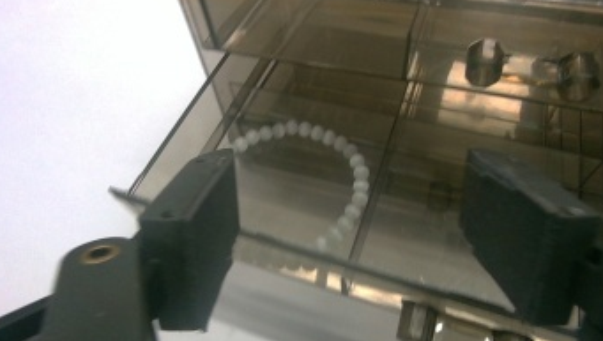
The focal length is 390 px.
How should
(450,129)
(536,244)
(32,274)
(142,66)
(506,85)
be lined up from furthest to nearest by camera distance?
(142,66) → (450,129) → (32,274) → (506,85) → (536,244)

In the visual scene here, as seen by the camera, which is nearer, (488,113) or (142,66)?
(488,113)

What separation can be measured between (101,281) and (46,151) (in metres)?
0.206

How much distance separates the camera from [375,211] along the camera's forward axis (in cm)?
18.5

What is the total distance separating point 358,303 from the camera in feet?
0.519

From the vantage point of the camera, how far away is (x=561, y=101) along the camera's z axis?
107mm

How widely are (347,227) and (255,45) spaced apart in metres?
0.091

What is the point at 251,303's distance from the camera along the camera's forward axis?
0.163m

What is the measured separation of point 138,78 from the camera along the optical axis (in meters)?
0.265

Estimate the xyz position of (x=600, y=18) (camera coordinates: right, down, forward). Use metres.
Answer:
(0.078, -0.040, 0.096)

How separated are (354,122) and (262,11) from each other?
10.1 centimetres

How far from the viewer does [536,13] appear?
0.328 feet

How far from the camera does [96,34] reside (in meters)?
0.302

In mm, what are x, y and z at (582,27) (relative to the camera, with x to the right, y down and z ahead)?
(75, -38, 98)

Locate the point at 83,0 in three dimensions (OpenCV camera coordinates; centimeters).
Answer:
(-18.2, -14.3, 33.5)

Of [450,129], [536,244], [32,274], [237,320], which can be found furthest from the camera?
[450,129]

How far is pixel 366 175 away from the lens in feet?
0.647

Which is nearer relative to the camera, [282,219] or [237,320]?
[237,320]

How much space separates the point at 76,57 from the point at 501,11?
286 millimetres

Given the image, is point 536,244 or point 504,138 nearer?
point 536,244

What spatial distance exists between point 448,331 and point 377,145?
121 mm

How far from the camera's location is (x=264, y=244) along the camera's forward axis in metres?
0.114

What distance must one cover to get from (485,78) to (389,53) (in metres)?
0.031
